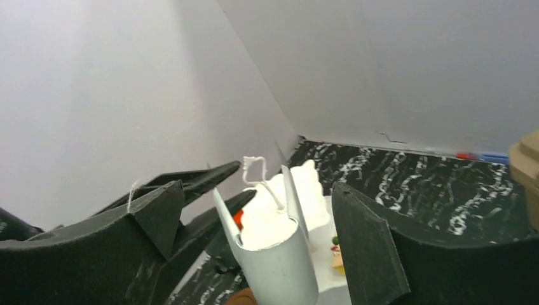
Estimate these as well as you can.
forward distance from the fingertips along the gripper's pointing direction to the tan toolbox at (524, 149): 16 cm
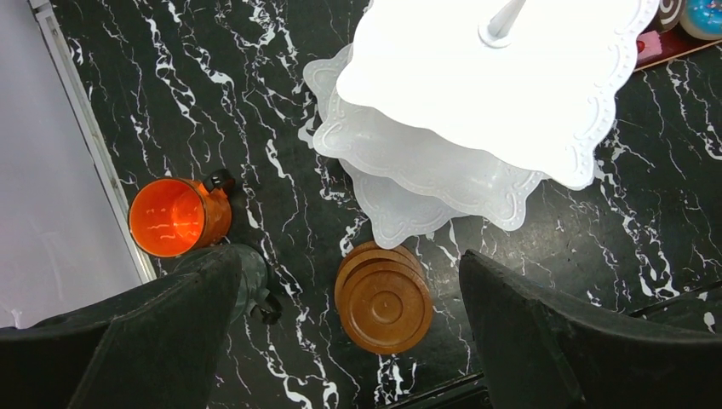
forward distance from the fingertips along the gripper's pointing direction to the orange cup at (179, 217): 21 cm
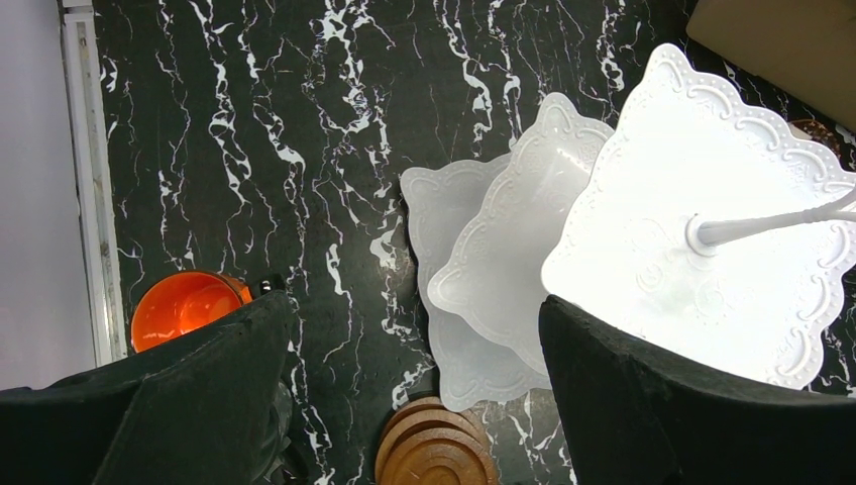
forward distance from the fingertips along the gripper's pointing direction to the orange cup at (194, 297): 14 cm
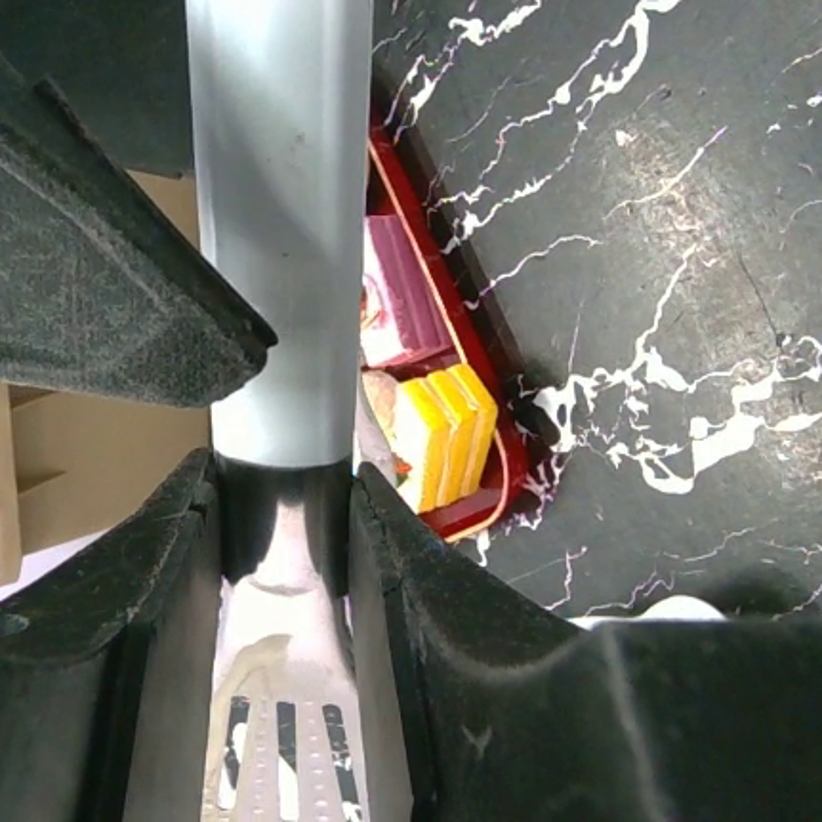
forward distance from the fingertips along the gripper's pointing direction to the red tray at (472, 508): 11 cm
